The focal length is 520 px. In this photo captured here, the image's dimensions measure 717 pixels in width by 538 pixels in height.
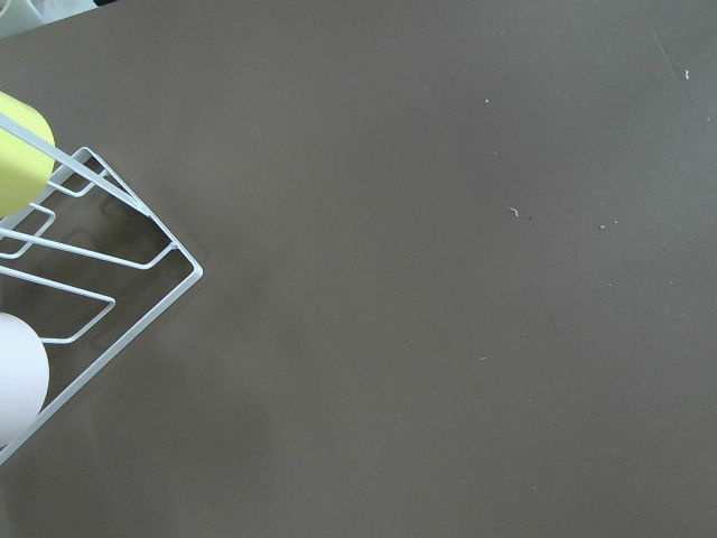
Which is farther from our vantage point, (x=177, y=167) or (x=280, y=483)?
(x=177, y=167)

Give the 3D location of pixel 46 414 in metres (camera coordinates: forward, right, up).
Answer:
(0.369, -0.222, -0.101)

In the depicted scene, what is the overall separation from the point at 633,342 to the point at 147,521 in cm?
35.5

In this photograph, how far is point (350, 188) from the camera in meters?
0.387

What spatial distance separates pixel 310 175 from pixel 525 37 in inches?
7.70

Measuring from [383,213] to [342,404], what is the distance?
0.457 feet

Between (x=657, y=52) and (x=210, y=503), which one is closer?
(x=210, y=503)

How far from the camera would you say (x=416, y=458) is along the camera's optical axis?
0.352m

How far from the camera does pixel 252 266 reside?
383mm

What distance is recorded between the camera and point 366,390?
36.2cm

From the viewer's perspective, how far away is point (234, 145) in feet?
1.311

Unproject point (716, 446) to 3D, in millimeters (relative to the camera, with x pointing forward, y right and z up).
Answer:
(339, 234, -114)

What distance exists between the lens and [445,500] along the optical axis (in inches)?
13.61

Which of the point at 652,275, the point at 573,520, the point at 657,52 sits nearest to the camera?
the point at 573,520

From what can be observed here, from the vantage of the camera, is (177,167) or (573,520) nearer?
(573,520)

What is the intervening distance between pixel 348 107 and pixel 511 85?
0.405ft

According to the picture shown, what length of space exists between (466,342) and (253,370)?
0.151 metres

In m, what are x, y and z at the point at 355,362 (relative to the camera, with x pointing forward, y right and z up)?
(0.366, -0.002, -0.063)

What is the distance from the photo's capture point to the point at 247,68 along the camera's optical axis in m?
0.410

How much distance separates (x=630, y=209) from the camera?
1.214ft

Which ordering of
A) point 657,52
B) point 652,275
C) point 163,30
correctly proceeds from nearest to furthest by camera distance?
point 652,275
point 657,52
point 163,30

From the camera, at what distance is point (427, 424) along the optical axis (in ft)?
1.164

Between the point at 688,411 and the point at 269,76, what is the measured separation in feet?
1.259
